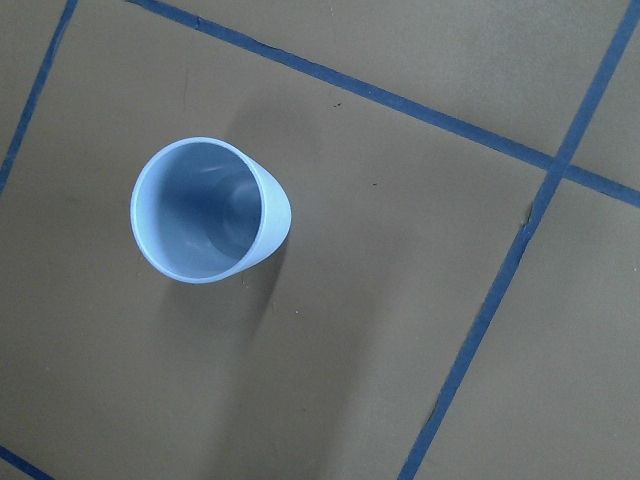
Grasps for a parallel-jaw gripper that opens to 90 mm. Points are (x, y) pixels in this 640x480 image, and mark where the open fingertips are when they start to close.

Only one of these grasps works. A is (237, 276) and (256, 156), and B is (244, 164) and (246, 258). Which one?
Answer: A

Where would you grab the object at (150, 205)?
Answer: [[248, 277], [262, 158]]

